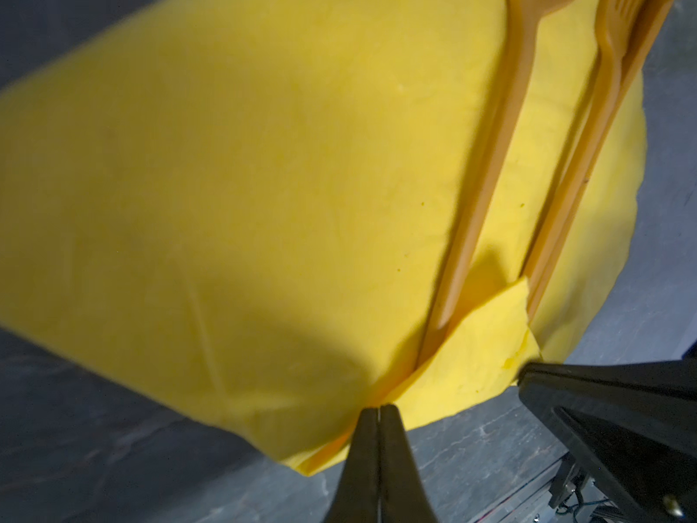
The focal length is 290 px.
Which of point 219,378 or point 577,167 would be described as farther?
point 577,167

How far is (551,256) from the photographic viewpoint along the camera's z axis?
4.69 inches

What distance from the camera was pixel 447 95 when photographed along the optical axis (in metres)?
0.072

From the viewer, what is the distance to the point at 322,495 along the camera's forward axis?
0.371 feet

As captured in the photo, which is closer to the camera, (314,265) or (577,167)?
(314,265)

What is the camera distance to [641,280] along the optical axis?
0.217 metres

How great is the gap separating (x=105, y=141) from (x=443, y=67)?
0.230 ft

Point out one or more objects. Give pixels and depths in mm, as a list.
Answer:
- knife [639,55]: 98 mm

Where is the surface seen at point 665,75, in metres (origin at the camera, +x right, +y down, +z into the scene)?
(0.153, -0.084, 0.128)

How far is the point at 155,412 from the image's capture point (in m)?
0.072

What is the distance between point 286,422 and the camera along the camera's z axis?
8.9cm

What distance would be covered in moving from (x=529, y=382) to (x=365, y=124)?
0.431ft

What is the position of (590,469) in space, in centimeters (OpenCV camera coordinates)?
(10.9, 8.7, 12.5)

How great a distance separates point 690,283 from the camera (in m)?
0.318

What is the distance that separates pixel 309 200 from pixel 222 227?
19mm

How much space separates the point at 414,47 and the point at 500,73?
30 mm

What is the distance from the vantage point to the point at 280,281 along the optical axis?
2.82 inches
